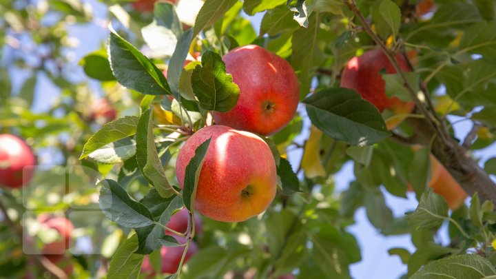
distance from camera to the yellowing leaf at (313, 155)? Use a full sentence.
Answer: The yellowing leaf at (313, 155) lies at roughly 813 mm from the camera.
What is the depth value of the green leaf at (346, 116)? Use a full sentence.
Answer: The range from the camera to the green leaf at (346, 116) is 702 mm.
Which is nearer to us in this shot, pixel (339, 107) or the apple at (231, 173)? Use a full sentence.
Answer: In this photo, of pixel (339, 107) and the apple at (231, 173), the one closer to the camera is the apple at (231, 173).
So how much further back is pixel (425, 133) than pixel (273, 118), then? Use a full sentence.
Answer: Along the depth axis, pixel (425, 133) lies beyond pixel (273, 118) by 137 mm.
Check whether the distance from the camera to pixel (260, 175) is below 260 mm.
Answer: No.
